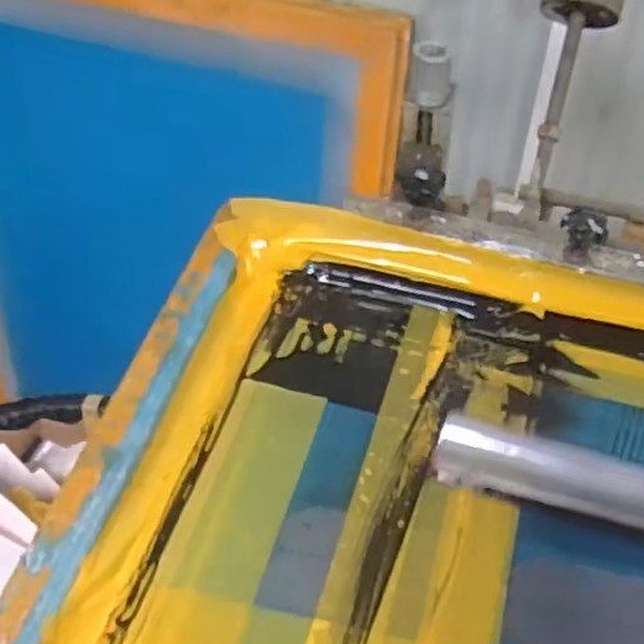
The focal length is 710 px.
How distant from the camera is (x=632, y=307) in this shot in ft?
2.16

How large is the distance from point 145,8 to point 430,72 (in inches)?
25.36

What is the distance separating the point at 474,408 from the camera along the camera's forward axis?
633 mm

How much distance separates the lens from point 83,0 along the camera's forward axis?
1247 mm

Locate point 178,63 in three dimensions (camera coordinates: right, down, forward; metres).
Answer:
(-0.209, -0.385, 1.239)

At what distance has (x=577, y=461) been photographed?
18.79 inches

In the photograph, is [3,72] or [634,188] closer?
[634,188]

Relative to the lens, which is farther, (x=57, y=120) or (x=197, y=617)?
(x=57, y=120)

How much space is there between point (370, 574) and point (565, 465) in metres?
0.17

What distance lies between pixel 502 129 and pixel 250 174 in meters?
0.41

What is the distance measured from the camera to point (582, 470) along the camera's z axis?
47.6 cm

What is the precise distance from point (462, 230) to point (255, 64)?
0.60m

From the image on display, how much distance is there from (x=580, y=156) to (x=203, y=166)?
620mm

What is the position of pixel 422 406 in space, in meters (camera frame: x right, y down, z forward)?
(0.092, 0.077, 0.637)

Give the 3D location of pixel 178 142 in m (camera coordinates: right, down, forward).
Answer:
(-0.224, -0.280, 1.289)

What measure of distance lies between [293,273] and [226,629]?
1.197ft

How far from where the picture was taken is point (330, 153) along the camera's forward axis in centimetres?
117.4

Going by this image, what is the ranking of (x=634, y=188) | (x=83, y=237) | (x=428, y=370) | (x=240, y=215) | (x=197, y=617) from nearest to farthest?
(x=197, y=617)
(x=428, y=370)
(x=240, y=215)
(x=634, y=188)
(x=83, y=237)

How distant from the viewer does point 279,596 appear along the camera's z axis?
522mm

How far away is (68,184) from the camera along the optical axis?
1409mm

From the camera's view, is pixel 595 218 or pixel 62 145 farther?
pixel 62 145

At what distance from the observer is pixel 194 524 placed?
1.878 feet

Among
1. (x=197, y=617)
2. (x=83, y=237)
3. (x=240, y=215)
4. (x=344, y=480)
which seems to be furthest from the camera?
(x=83, y=237)
